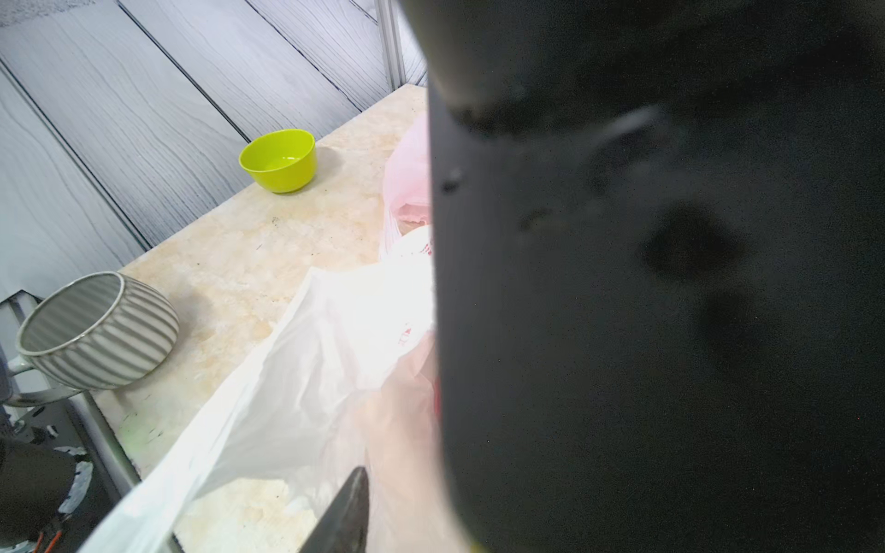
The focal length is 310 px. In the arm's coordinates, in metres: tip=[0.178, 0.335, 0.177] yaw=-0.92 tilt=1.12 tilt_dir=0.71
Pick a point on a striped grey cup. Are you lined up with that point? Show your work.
Striped grey cup: at (95, 330)
Going straight down, the gripper lands at: (463, 515)
Offset right in the image: about -0.296 m
Offset up in the image: about 0.113 m
Image right, in the arm's axes = (cos(yaw), sin(yaw)) = (cos(-0.92), sin(-0.92)) = (0.606, -0.796)
Image up, in the arm's axes = (-sin(yaw), cos(yaw)) = (0.796, 0.606)
Move = offset right * image right + offset up * image up = -0.296 * (0.606, -0.796) + 0.113 * (0.796, 0.606) = (-0.089, 0.304) m
Goal = tip + move = (0.178, 0.335) + (-0.089, 0.304) = (0.089, 0.639) m
Distance to move = sqrt((-0.089)^2 + 0.304^2) = 0.317 m
Lined up (within 0.02 m)? 0.317 >= 0.02, so no
